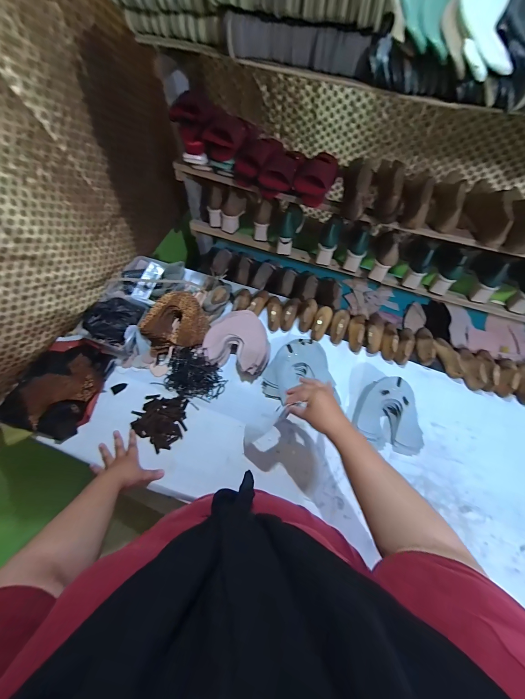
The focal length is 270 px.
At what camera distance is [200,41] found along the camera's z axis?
0.595 m

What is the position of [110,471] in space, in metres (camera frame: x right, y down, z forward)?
(-0.321, 0.259, 0.578)

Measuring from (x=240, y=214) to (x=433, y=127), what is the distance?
63.0 cm

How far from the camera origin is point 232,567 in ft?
0.808

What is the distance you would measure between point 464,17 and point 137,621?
0.940m

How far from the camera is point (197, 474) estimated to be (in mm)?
682

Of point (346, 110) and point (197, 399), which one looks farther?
point (346, 110)

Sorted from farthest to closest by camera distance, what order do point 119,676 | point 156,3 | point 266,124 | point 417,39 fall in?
point 266,124 → point 156,3 → point 417,39 → point 119,676

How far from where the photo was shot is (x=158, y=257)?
125.6 cm

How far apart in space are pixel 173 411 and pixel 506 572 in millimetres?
824

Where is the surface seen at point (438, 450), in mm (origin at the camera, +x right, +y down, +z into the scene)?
(464, 266, 723)

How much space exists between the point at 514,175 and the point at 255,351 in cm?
96.6

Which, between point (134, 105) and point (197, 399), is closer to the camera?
point (197, 399)

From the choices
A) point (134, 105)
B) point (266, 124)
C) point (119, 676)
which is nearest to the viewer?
point (119, 676)

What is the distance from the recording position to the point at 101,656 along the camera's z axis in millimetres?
178

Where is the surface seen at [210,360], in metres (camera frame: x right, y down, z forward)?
(-0.152, 0.033, 0.796)

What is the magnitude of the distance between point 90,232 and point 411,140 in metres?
1.022

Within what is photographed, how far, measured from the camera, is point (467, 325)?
108.7 cm

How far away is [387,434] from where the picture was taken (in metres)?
0.724

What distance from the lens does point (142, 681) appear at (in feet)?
0.548

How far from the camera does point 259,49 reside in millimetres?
555

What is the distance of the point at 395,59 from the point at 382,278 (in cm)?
49.7

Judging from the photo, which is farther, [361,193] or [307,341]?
[307,341]
